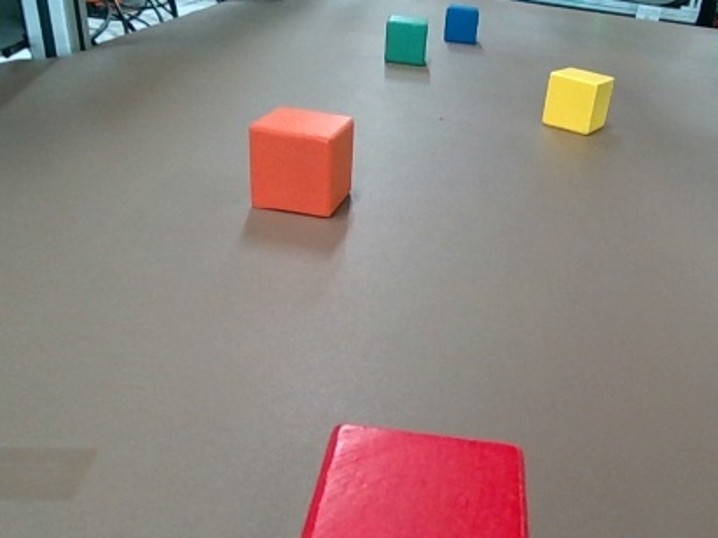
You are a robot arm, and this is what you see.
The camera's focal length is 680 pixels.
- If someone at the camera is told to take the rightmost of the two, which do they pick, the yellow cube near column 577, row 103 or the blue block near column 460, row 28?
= the yellow cube
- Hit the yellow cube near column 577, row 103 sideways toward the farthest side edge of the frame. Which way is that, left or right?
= left
